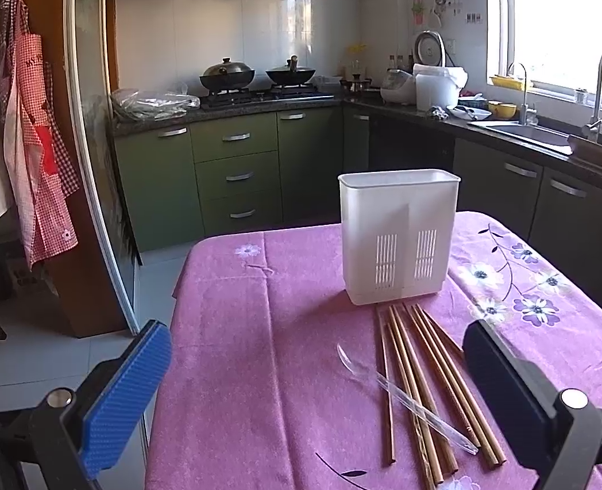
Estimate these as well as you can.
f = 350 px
### Say the depth of the purple floral tablecloth at pixel x=263, y=367.
0.368m from the camera.

### Report the depth value at the white plastic utensil holder at pixel x=398, y=237.
The depth is 0.402m.

### Check whether the distance from the camera to point x=262, y=98 is below 4m.
Yes.

### I want to know how far point x=239, y=42 is from the camera.
Maybe 2.008m.

